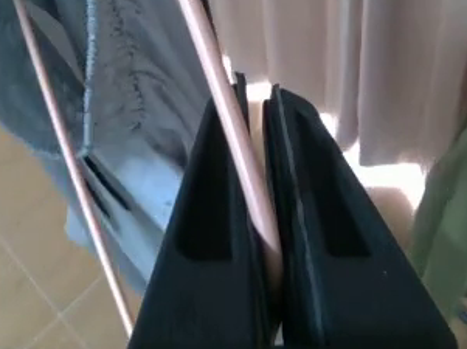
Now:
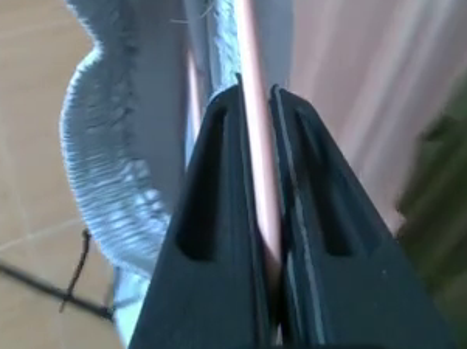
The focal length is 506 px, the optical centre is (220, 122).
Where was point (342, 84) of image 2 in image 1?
[301, 39]
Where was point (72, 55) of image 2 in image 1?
hidden
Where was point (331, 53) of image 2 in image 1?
[278, 13]
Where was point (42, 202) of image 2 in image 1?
[59, 275]
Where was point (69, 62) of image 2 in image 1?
hidden
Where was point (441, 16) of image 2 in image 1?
out of view
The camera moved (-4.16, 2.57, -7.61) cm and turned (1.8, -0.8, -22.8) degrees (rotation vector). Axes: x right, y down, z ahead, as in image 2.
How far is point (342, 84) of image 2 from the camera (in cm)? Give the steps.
Match in image 1: (301, 39)
Lens distortion: small
Without the rotation = (301, 39) rotated by (-1.8, 0.8, 22.8) degrees = (331, 94)
Disparity in x = 331 - 342 = -11 px
Pixels from centre = 331 - 220 = 111 px
Depth = (focal length * move right - pixels from centre * move ahead) / disparity = (506 * (-4.16) - 111 * (-7.61)) / (-11) = (-2104.96 - (-844.71)) / (-11) = -1260.25 / (-11) = 114.6 cm
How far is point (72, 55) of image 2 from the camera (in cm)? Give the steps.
Match in image 1: hidden, so can't triangulate
Depth ~ 167.1 cm
